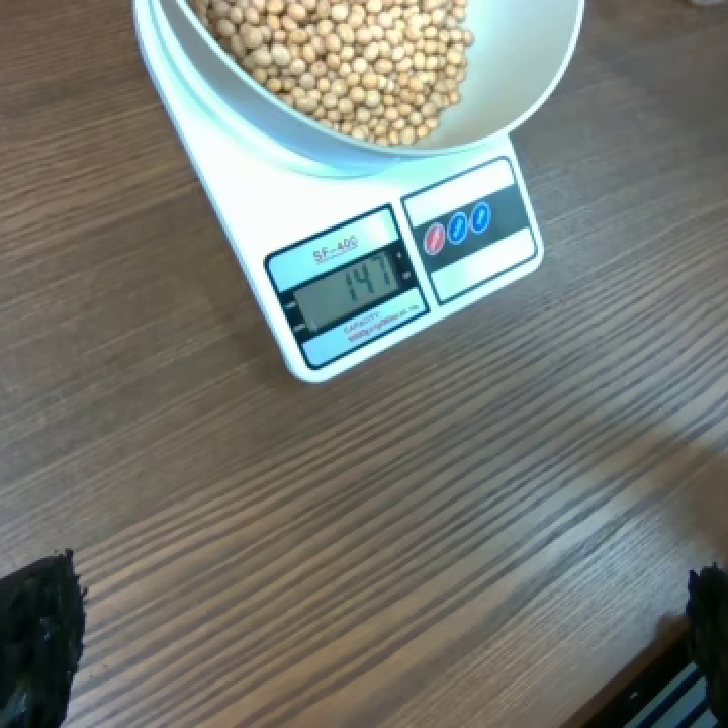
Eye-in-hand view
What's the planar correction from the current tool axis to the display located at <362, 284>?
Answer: 18 millimeters to the left, 27 millimeters down
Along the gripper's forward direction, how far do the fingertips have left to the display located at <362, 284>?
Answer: roughly 216 millimeters
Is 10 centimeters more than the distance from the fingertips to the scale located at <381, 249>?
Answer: no
